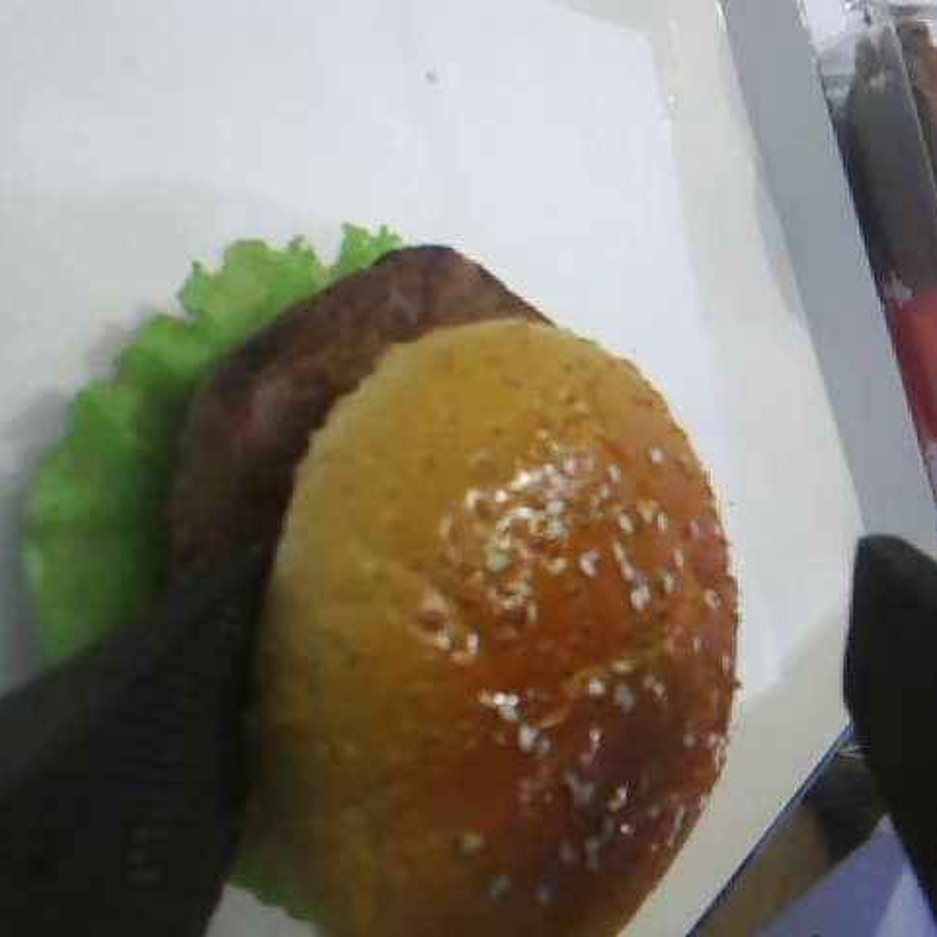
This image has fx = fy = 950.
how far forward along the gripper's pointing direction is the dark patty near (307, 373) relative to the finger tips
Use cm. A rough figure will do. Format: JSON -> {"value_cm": 3}
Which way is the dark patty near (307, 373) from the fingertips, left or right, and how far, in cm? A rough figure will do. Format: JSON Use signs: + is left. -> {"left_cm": 4}
